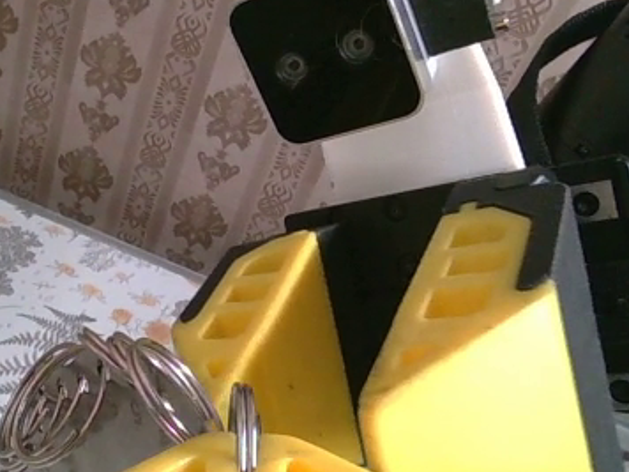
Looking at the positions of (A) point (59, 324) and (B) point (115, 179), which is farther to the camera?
(B) point (115, 179)

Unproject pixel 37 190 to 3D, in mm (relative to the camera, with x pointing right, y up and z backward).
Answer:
(-330, 55, -789)

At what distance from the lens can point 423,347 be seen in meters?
0.111

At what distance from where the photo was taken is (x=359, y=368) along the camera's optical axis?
0.176 m

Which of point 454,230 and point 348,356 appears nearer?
point 454,230

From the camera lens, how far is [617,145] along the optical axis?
221mm

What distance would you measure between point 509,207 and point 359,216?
0.154 feet

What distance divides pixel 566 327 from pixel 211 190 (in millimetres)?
661

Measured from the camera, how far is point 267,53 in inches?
7.05

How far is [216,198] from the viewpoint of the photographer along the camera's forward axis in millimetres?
757

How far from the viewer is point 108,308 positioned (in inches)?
25.22

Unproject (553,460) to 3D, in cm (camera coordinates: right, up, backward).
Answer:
(3.7, -3.5, -11.3)

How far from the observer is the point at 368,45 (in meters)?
0.170

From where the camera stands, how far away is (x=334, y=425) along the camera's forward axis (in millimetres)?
159

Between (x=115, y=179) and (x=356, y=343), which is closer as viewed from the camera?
(x=356, y=343)

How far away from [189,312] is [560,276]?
77mm

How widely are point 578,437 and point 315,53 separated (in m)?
0.107
